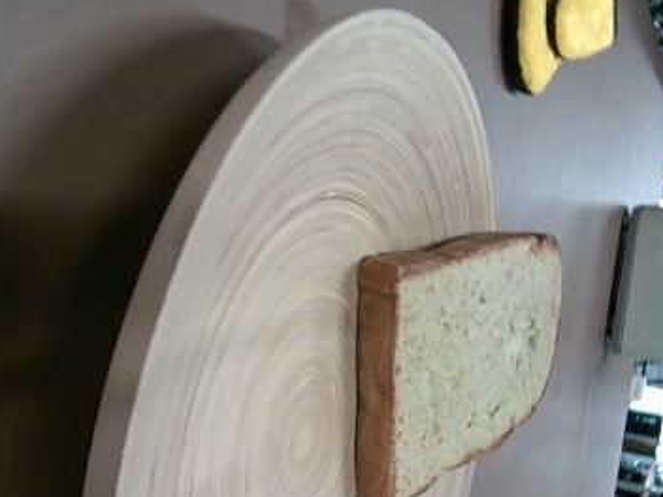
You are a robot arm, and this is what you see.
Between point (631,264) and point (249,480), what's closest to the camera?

point (249,480)

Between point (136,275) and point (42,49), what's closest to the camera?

point (42,49)

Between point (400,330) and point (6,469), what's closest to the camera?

point (6,469)

